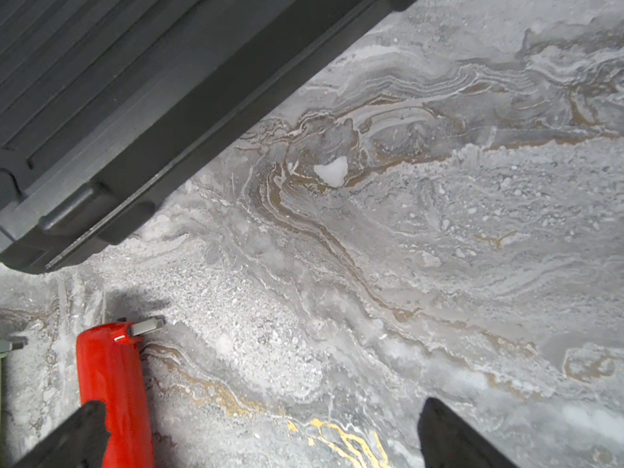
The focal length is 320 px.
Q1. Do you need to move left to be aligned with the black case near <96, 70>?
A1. Yep.

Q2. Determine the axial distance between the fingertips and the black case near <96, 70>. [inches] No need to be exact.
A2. Still 5 inches.

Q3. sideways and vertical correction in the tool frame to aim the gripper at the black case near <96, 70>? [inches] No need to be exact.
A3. You'd move 4 inches left and 3 inches up.

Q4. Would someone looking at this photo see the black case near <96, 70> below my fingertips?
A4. Nope.

